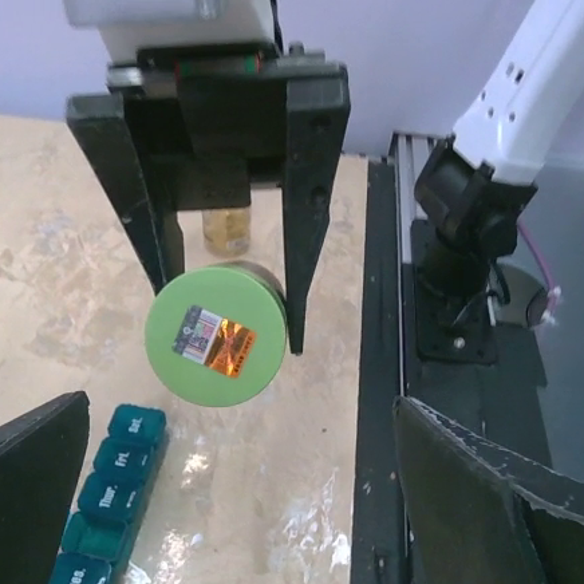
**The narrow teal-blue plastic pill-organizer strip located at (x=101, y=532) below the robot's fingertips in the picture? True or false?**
True.

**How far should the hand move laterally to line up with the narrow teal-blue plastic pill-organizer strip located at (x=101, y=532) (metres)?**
left by 0.103

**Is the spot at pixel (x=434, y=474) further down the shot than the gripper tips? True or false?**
True.

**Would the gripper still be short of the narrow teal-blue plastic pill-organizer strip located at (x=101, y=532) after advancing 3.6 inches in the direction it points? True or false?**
False.

